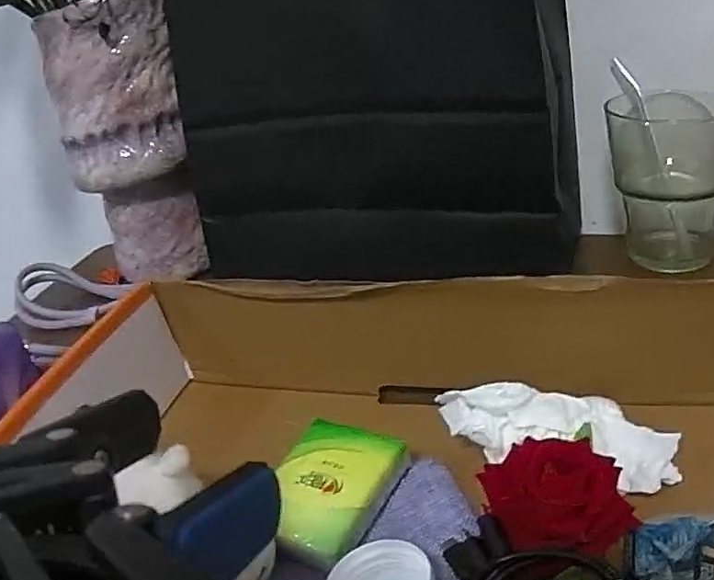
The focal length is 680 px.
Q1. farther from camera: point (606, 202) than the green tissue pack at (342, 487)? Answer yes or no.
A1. Yes

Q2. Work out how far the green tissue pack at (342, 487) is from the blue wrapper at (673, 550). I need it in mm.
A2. About 135 mm

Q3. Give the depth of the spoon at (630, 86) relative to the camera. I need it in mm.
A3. About 438 mm

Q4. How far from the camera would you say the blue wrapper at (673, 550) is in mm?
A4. About 215 mm

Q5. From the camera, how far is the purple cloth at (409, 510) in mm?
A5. About 283 mm

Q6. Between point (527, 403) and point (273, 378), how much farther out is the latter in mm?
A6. About 108 mm

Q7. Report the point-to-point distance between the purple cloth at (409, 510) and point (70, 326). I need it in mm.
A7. About 363 mm

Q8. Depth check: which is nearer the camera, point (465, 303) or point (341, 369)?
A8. Point (465, 303)

